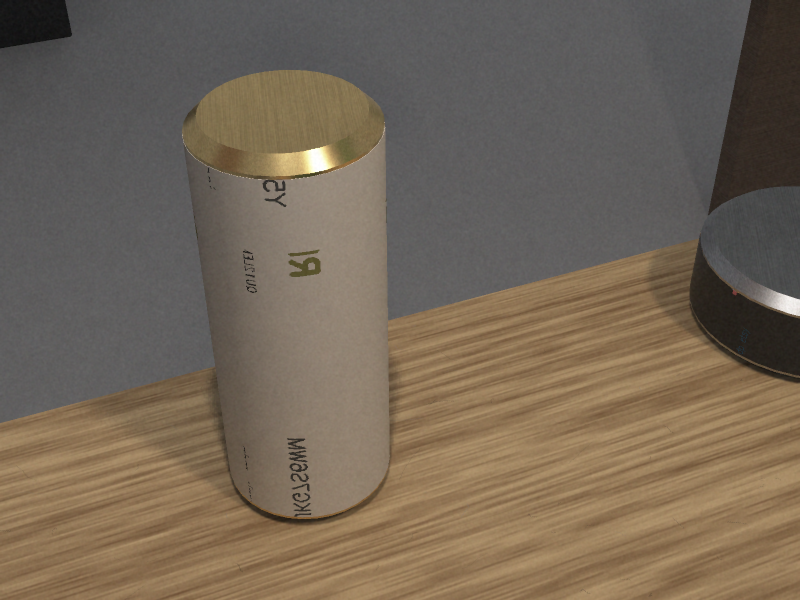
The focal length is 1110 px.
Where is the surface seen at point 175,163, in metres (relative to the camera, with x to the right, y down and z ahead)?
(-0.371, -0.226, 1.830)

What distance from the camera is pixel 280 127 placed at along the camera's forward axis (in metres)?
0.28

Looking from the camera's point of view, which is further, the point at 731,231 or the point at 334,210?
the point at 731,231

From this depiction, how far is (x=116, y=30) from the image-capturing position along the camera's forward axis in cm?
223.6

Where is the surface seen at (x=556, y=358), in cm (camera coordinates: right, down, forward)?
(5.8, 2.2, 41.4)

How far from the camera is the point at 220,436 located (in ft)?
1.25

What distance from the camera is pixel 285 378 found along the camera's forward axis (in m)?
0.31

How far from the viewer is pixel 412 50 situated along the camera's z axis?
2.16 meters

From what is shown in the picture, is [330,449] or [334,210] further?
[330,449]

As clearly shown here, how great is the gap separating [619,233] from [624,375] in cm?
129.1

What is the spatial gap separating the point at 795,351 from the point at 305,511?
0.598 ft

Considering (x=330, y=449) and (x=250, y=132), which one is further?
(x=330, y=449)

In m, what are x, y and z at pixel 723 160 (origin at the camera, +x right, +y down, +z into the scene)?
(0.475, -0.205, 1.628)

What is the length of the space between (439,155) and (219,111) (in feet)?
5.17

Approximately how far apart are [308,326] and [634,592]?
0.419 ft

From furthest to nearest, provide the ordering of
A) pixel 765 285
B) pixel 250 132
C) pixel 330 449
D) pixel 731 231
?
pixel 731 231 → pixel 765 285 → pixel 330 449 → pixel 250 132

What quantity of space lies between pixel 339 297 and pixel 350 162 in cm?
4.0

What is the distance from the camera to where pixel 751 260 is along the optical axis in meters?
0.40

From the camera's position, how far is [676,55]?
7.012 feet

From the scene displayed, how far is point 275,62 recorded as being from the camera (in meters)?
2.12

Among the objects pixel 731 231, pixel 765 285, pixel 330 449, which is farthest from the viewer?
pixel 731 231

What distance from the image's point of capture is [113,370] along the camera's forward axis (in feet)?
4.69

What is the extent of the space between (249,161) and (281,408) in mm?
81
